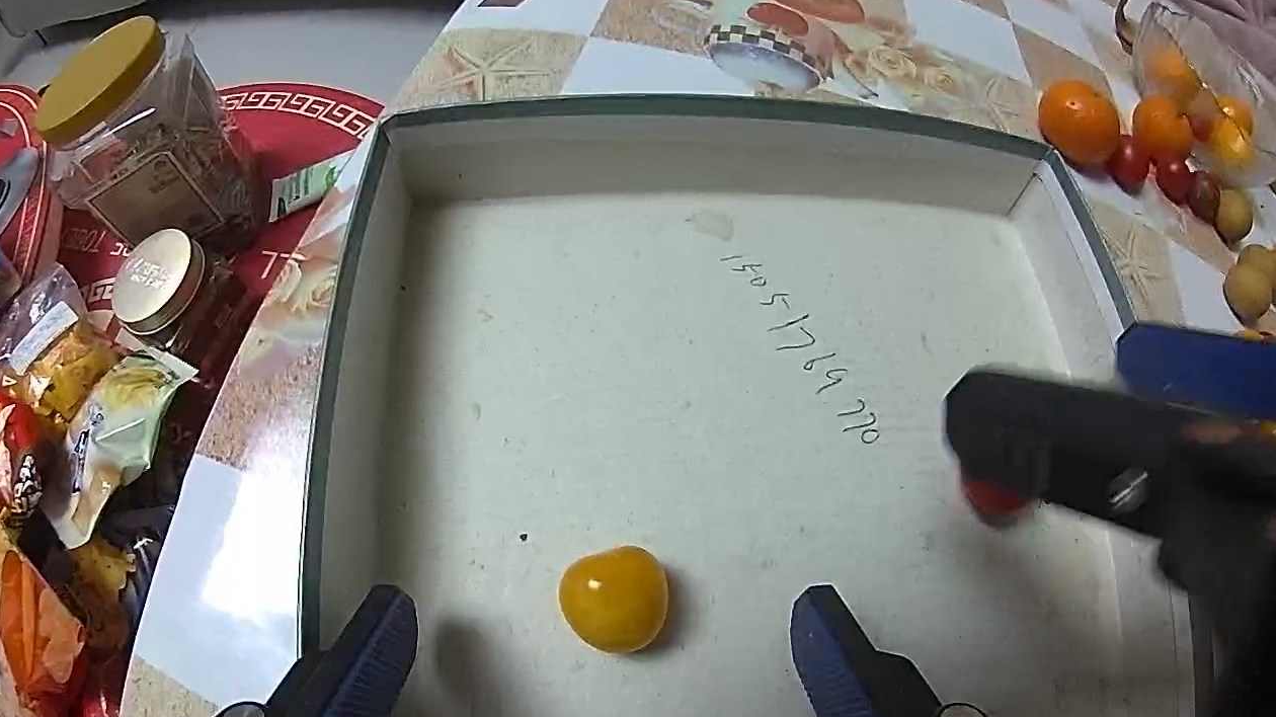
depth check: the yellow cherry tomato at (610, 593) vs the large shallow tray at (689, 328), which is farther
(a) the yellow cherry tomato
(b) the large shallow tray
b

